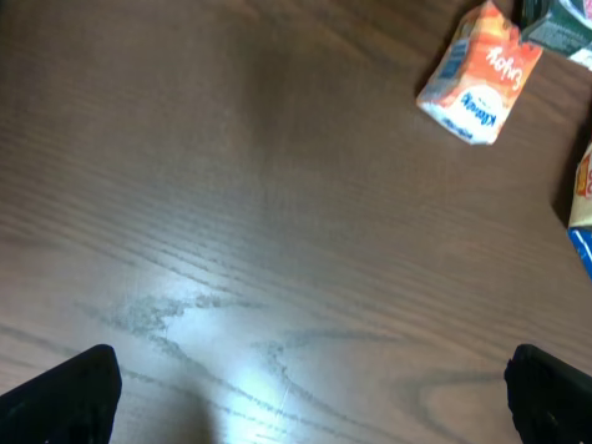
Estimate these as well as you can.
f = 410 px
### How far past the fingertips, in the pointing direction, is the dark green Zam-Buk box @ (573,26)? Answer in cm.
19.5

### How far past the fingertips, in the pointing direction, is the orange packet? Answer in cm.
18.5

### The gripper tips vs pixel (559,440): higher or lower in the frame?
higher

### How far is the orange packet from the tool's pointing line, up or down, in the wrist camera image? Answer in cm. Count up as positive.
3.5

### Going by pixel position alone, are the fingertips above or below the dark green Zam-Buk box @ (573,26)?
below

